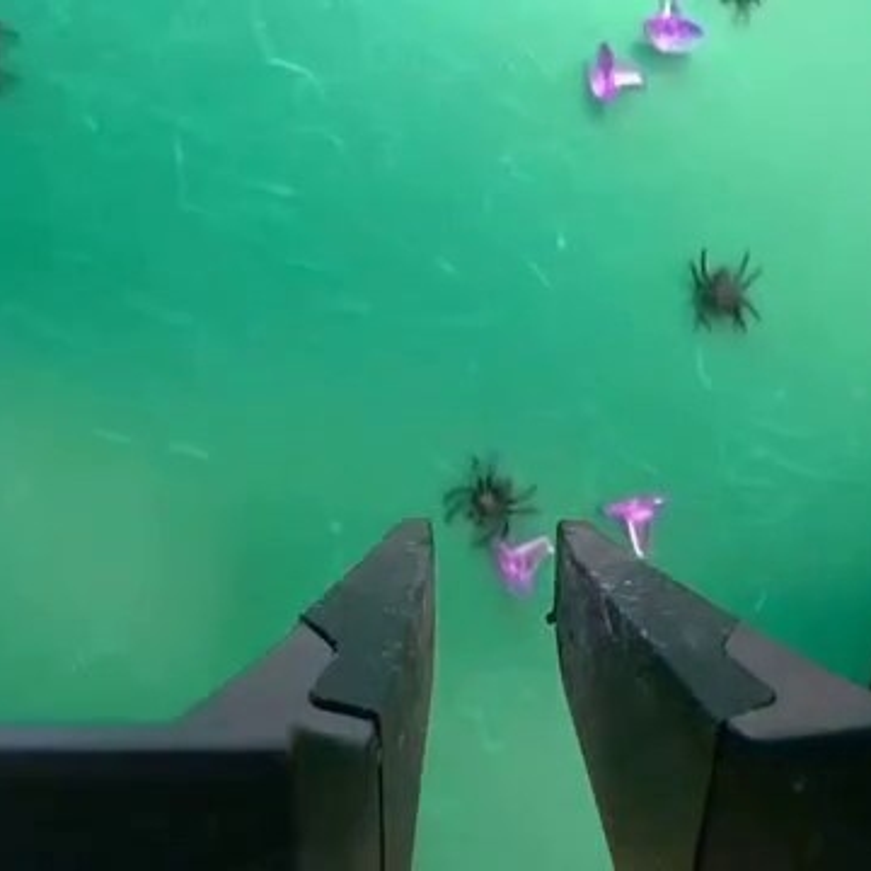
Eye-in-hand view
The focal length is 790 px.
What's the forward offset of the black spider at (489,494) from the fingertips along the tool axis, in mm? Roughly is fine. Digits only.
163

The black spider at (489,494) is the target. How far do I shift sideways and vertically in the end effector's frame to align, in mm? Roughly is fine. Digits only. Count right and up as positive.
[8, -65]

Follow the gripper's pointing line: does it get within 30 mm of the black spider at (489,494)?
no

